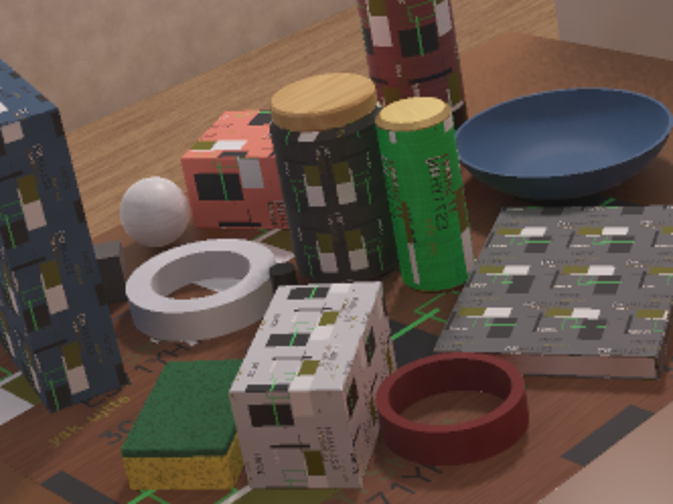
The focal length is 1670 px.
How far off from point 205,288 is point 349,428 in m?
0.315

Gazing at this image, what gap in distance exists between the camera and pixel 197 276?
4.227 feet

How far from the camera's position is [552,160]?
1.371 metres

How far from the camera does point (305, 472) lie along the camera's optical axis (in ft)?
3.324

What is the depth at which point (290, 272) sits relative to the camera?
1.182 m

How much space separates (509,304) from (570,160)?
0.255m

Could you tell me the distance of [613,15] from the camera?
5.475ft

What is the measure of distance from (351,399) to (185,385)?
0.139 meters

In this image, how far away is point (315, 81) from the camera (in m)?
1.235

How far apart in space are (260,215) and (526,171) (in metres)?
0.215

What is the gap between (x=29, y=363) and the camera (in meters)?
1.155

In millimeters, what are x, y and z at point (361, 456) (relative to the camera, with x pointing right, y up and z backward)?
(15, -122, -1016)

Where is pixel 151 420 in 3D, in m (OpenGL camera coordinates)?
(-0.117, -0.107, -1.058)

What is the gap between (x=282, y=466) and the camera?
3.328ft

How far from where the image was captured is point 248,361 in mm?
1025

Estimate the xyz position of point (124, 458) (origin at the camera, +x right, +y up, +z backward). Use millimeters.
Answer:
(-131, -128, -1035)

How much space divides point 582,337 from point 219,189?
373 millimetres

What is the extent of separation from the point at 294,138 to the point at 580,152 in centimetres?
29.1
